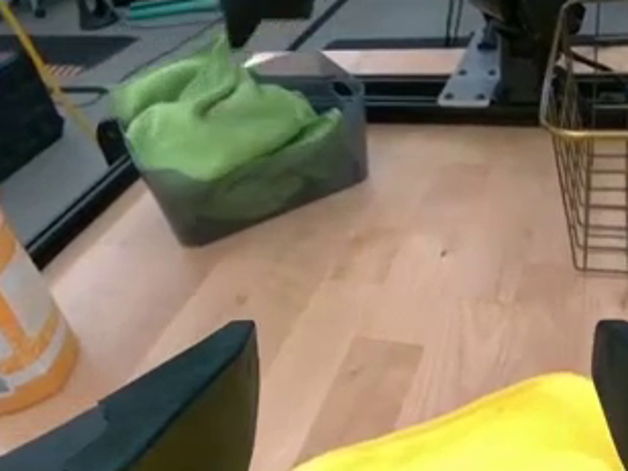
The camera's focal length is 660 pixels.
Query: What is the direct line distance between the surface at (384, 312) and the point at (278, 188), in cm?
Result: 16
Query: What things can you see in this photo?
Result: Green cloth in a grey bin, wire basket, yellow fabric, orange-and-white container, wooden table
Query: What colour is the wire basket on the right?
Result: The wire basket is a brassy gold colour.
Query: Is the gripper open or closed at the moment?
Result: The gripper is open.
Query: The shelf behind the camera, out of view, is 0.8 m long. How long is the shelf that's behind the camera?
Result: The shelf behind the camera is 0.8 m long.
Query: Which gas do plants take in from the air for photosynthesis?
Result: Carbon dioxide
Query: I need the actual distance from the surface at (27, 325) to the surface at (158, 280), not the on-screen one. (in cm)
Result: 13
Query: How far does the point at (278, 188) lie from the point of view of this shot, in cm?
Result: 56
